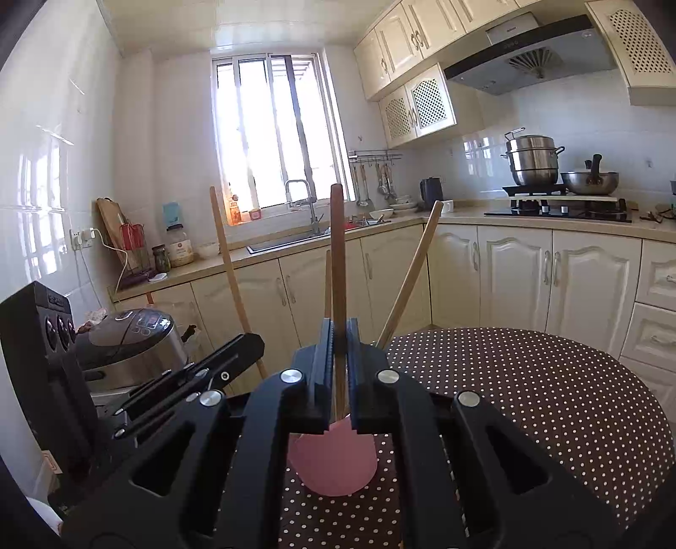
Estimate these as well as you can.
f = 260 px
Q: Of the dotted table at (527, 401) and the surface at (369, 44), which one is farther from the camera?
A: the surface at (369, 44)
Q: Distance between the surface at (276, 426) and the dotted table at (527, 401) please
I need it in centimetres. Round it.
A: 31 cm
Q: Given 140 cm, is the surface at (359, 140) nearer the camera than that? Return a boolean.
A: false
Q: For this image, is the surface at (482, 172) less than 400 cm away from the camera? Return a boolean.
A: true
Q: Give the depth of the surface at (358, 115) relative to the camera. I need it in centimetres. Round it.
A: 185 cm
